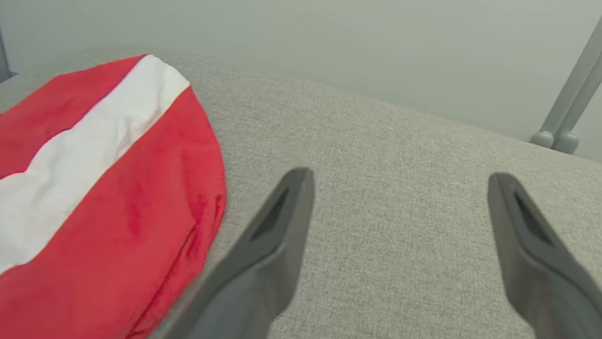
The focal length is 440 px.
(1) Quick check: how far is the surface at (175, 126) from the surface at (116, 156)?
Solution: 5.1 cm
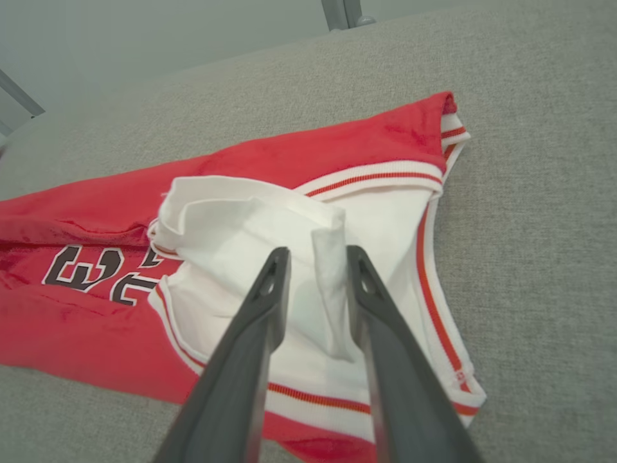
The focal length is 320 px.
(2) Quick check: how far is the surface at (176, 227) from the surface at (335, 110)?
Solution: 14.7 cm
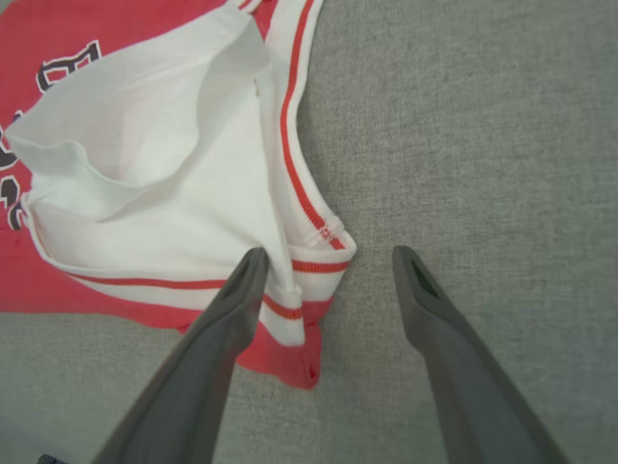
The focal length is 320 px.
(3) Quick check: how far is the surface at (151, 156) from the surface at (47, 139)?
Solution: 4.5 cm
